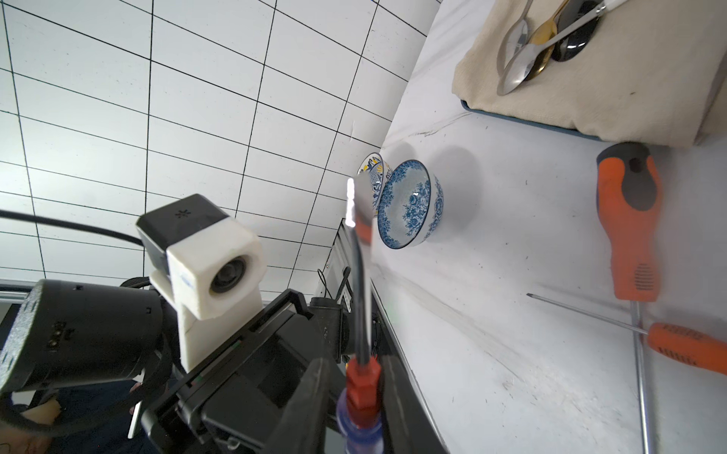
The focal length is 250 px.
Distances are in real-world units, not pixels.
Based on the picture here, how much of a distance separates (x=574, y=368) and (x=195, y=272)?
0.887ft

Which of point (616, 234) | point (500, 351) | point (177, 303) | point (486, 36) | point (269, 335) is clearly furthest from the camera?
point (486, 36)

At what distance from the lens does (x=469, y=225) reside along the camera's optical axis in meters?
0.320

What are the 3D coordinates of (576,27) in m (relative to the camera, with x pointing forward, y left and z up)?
(0.227, -0.200, 0.167)

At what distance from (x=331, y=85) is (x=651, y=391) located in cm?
56.8

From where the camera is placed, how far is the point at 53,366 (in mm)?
127

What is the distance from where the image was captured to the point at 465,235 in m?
0.321

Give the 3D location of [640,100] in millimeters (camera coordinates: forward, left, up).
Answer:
(174, -197, 81)

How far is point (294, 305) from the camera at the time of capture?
164 mm

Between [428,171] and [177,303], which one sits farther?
[428,171]

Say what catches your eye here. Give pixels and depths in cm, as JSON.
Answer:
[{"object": "cloth", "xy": [629, 78], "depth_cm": 18.6}, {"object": "blue-and-white bowl", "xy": [409, 204], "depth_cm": 40.5}]

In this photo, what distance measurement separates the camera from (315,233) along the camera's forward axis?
2.309 feet

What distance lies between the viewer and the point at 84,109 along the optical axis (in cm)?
43.5

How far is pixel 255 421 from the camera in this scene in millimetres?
108

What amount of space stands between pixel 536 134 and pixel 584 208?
90mm

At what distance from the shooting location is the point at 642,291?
16.6cm

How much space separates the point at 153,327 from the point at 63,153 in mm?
536

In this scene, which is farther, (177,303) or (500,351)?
(500,351)
